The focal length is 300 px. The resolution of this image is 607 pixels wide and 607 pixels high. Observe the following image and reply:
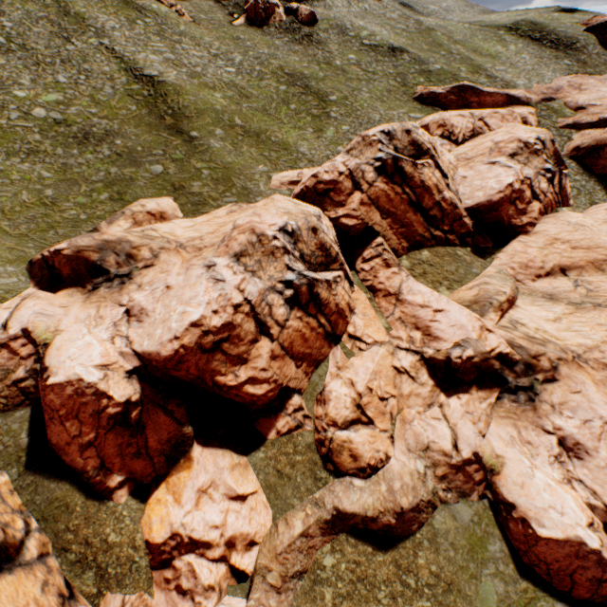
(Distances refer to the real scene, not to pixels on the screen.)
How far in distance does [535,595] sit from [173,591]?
1755 centimetres

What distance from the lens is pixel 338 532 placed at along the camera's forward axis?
52.4ft

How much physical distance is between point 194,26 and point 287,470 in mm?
63137

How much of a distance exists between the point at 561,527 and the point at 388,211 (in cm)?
2325

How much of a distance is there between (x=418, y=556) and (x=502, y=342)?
13.7 metres

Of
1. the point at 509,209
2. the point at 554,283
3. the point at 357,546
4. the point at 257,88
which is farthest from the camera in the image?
the point at 257,88

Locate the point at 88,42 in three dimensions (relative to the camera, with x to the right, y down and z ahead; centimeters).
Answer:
(-2597, -3159, 3669)

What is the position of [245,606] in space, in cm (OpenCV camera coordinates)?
(-268, 1390, 1392)

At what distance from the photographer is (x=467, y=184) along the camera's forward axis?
31.7 m

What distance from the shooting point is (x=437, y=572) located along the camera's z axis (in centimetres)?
1541

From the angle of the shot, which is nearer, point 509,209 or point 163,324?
point 163,324

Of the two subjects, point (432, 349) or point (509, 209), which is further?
point (509, 209)

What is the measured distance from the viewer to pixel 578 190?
36.3 meters

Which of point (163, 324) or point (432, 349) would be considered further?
point (432, 349)

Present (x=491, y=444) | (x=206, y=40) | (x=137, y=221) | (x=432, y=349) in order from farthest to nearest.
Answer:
(x=206, y=40) > (x=137, y=221) > (x=432, y=349) > (x=491, y=444)

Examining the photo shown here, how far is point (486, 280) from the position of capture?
80.6 ft

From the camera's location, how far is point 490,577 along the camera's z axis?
1543cm

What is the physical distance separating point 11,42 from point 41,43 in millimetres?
2698

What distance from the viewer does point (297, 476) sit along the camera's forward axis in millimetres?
17281

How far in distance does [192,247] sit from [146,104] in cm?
2374

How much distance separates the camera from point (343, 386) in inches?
765

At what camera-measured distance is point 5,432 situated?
16.0 meters

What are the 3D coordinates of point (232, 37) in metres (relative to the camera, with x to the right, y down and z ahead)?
(-11.24, -42.32, 48.28)
